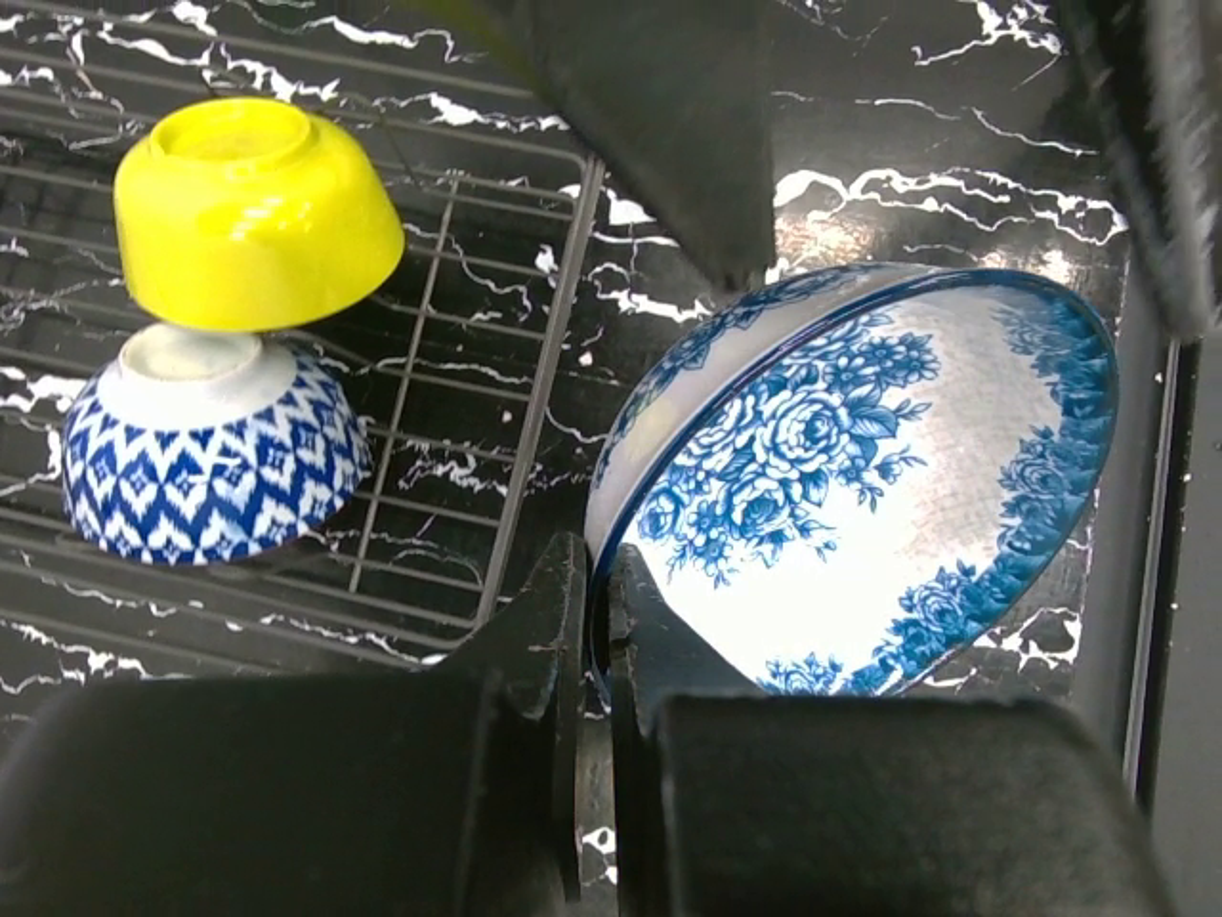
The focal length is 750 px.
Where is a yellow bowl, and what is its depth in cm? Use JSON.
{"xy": [256, 211], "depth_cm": 27.0}
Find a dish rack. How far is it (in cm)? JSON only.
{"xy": [537, 383], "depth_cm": 34.5}
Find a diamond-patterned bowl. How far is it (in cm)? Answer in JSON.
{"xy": [210, 459], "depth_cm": 26.3}
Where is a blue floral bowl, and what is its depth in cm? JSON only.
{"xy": [860, 497], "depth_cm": 18.0}
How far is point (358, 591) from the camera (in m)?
0.36
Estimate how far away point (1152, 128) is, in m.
0.07
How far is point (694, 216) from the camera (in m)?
0.15
